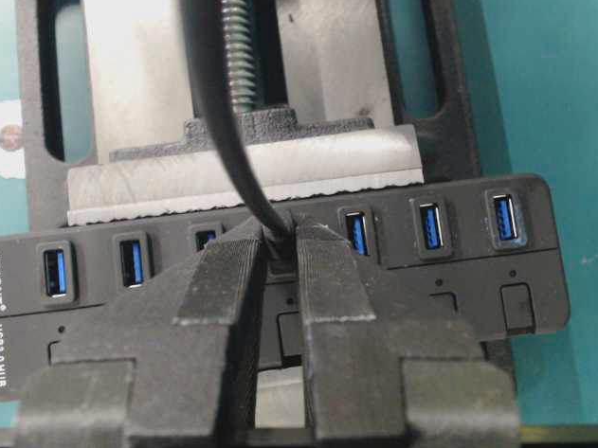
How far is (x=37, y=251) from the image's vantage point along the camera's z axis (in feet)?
0.568

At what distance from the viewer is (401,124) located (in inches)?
8.75

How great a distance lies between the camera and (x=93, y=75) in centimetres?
21.0

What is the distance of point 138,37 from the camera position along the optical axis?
0.694 ft

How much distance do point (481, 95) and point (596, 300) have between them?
0.293 ft

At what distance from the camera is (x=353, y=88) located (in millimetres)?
209

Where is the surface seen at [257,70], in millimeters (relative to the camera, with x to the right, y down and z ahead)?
(-14, -50, 200)

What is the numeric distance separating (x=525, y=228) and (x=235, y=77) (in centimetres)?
9.9

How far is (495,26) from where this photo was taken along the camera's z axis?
9.63 inches

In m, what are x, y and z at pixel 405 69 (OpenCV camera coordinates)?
(0.042, -0.061, 0.243)

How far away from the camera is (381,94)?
20.9 centimetres

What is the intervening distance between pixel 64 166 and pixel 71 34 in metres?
0.058

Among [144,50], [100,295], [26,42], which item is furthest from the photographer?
[26,42]

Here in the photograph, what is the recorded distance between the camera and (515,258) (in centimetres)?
17.6

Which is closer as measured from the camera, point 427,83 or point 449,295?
point 449,295

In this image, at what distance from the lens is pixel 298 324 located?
0.174 m

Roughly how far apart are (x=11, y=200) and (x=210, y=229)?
10.6 cm

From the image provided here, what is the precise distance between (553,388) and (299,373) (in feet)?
0.358

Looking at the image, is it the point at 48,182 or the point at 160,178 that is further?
the point at 48,182

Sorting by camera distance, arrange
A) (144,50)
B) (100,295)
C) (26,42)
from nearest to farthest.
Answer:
(100,295) < (144,50) < (26,42)

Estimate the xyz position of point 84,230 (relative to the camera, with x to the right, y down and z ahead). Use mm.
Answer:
(-61, 2, 175)

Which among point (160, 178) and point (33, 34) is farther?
point (33, 34)

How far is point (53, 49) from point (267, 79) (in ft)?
0.298
